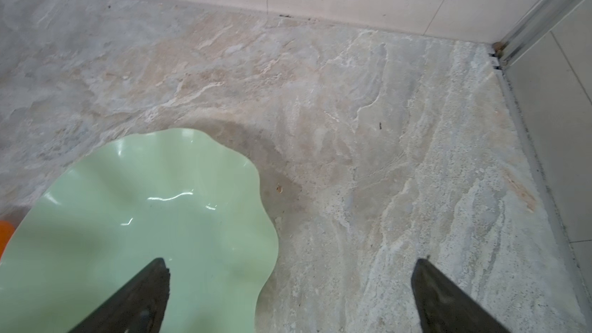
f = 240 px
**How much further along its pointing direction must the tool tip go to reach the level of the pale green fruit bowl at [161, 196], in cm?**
Looks like 15.6 cm.

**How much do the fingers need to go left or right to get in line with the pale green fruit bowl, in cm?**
It comes to 14.5 cm to the left.

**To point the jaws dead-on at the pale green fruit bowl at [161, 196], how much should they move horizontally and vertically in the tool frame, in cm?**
Go 14.5 cm to the left and 9.4 cm down.

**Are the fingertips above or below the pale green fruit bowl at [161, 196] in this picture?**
The fingertips appear below the pale green fruit bowl at [161, 196] in the picture.

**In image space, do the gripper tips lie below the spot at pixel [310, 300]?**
No.

